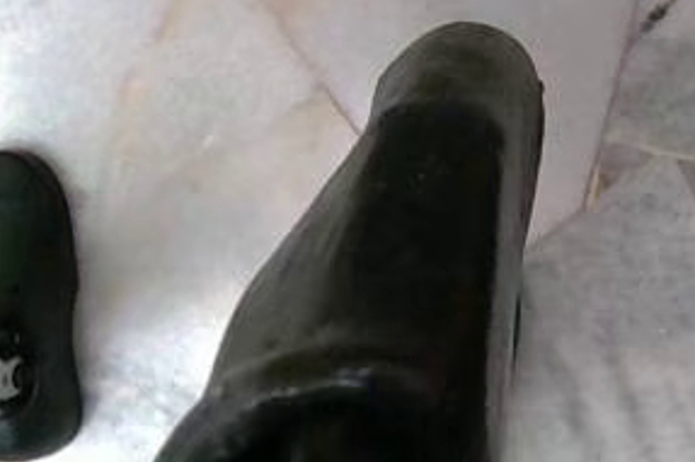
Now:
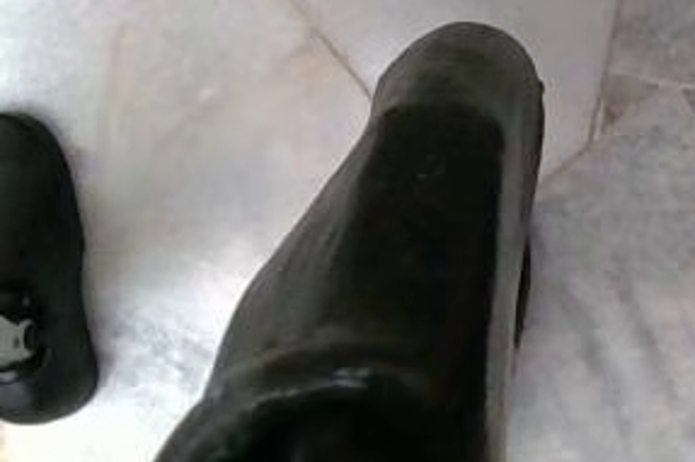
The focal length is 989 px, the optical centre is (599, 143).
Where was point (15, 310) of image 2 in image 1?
[5, 348]
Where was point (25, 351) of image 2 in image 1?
[12, 390]
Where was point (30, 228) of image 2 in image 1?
[26, 266]
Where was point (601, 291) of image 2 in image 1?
[587, 354]
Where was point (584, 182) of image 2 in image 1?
[576, 246]
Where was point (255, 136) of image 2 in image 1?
[255, 185]
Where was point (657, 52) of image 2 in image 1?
[653, 121]
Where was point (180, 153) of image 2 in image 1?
[180, 198]
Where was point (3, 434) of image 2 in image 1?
out of view
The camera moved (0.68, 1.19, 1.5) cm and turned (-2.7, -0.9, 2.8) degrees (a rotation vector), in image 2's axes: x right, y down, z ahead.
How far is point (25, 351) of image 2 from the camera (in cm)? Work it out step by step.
Match in image 1: (12, 390)
Lens distortion: small
Corrected for the turn = (12, 390) rotated by (2.7, 0.9, -2.8) degrees = (51, 366)
Parallax in x = 51 - 25 = 26 px
Pixels from centre = 51 - 599 = -548 px
Depth = (focal length * move right - pixels from centre * move ahead) / parallax = (989 * 0.68 - (-548) * 1.5) / 26 = (672.52 - (-822)) / 26 = 1494.52 / 26 = 57.5 cm
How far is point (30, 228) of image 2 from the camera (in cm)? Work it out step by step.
Match in image 1: (26, 266)
Lens distortion: small
Corrected for the turn = (26, 266) rotated by (2.7, 0.9, -2.8) degrees = (55, 245)
Parallax in x = 55 - 30 = 25 px
Pixels from centre = 55 - 599 = -544 px
Depth = (focal length * move right - pixels from centre * move ahead) / parallax = (989 * 0.68 - (-544) * 1.5) / 25 = (672.52 - (-816)) / 25 = 1488.52 / 25 = 59.5 cm
